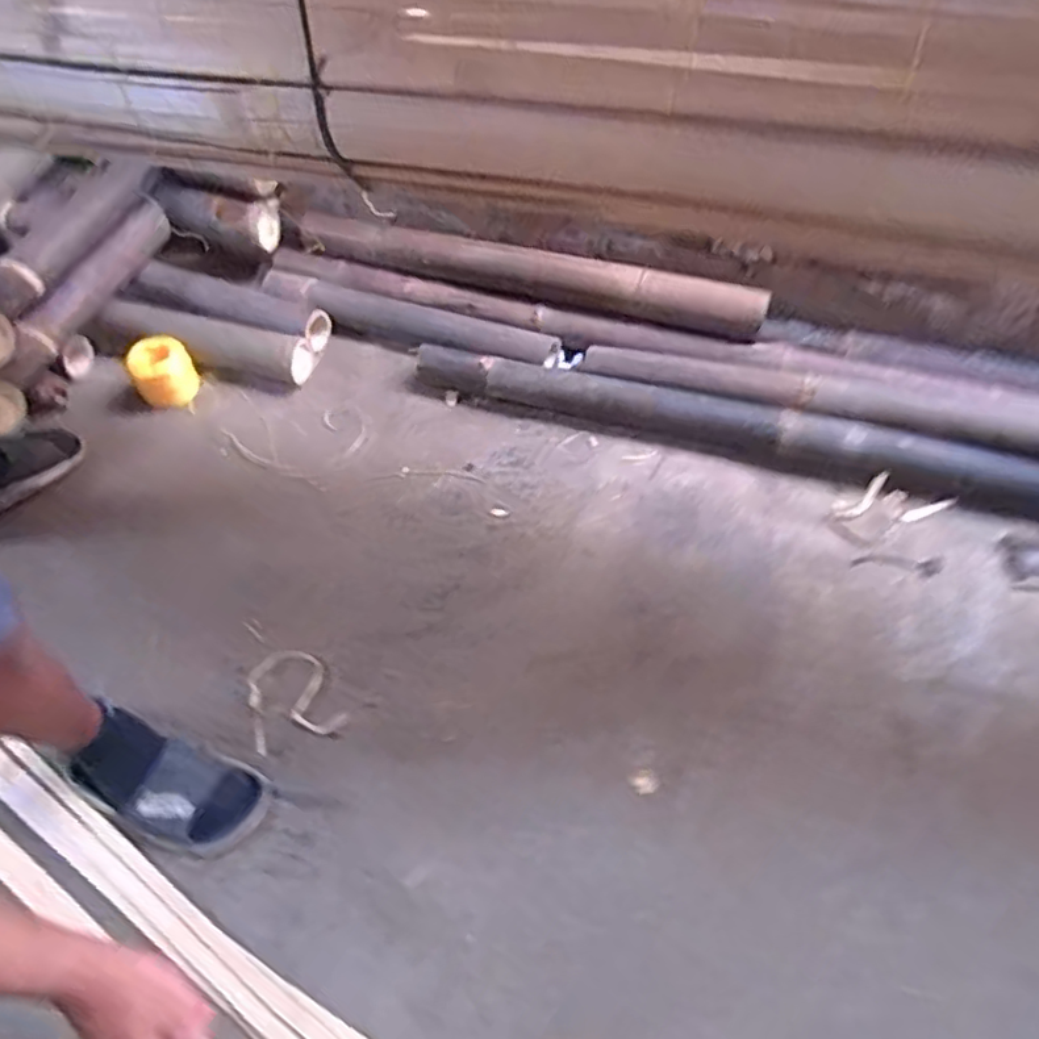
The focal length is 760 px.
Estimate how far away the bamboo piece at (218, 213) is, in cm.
140.9
